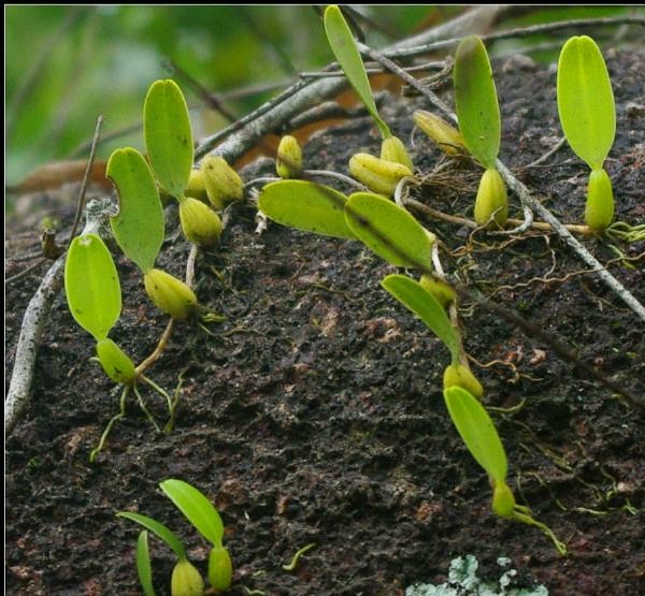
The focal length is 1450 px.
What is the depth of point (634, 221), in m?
0.406
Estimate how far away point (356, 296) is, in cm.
41.5
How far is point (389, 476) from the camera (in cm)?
38.3
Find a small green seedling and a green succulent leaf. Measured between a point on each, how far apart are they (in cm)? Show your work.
Small green seedling: at (101, 318), depth ≈ 39.4 cm
Green succulent leaf: at (586, 100), depth ≈ 39.0 cm
Gap across the image ≈ 14.3 cm
Depth gap = 39.4 - 39.0 = 0.4 cm
Total distance = sqrt(gap across the image^2 + depth gap^2) = sqrt(14.3^2 + 0.4^2) = 14.3 cm
